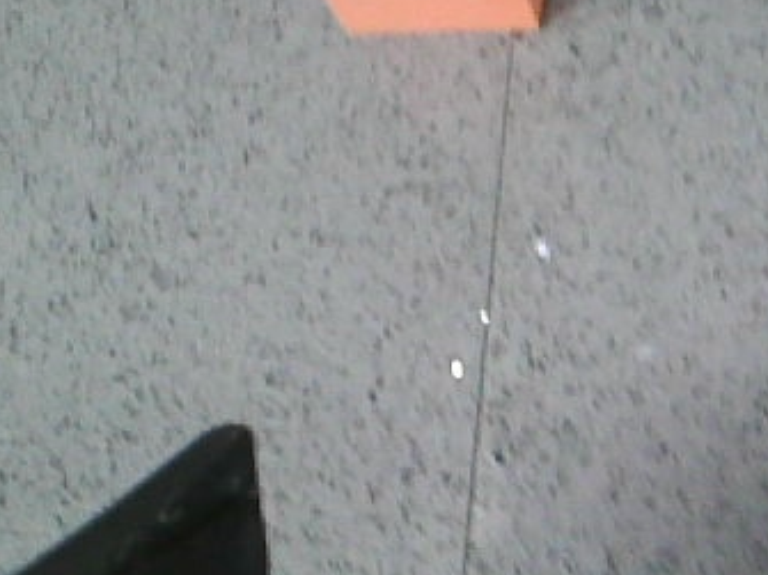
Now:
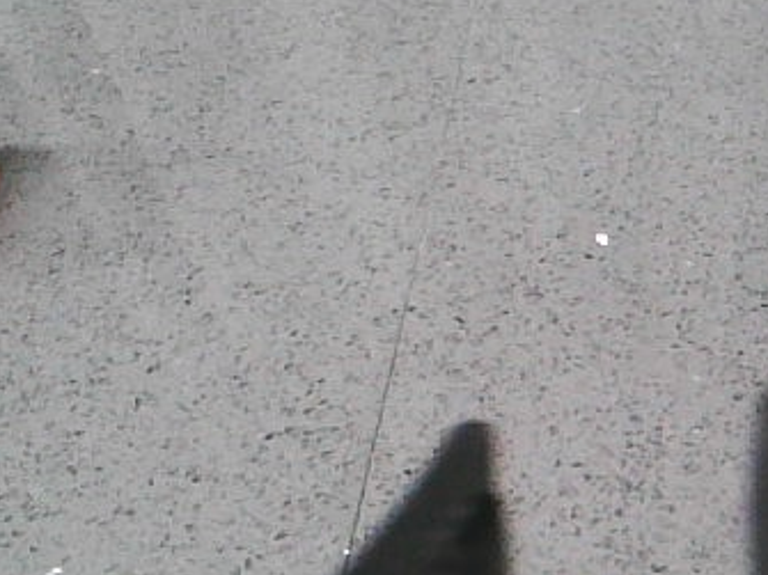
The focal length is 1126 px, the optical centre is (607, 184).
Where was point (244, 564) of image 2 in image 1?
[382, 335]
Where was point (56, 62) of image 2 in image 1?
out of view
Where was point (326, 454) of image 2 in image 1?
[450, 214]
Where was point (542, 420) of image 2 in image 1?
[677, 170]
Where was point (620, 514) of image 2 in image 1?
out of view
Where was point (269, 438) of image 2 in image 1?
[388, 197]
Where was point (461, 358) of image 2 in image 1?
[583, 99]
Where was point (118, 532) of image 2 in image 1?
[251, 302]
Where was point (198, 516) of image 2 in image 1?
[328, 285]
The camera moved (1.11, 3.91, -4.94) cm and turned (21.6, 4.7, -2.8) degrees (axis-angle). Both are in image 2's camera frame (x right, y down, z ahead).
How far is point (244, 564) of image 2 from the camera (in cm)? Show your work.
Same point in image 1: (382, 335)
Lens distortion: small
Without the rotation = (382, 335) rotated by (-21.6, -4.7, 2.8) degrees = (225, 807)
Disparity in y = 807 − 564 = 243 px
Pixels from centre = 807 − 184 = 623 px
Depth = (focal length × move down − pixels from centre × move ahead) / disparity = (1126 × 3.91 − 623 × (-4.94)) / 243 = (4402.66 − (-3077.62)) / 243 = 7480.28 / 243 = 30.8 cm
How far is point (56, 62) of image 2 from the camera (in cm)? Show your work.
Same point in image 1: out of view, so can't triangulate
Depth ≈ 48.4 cm
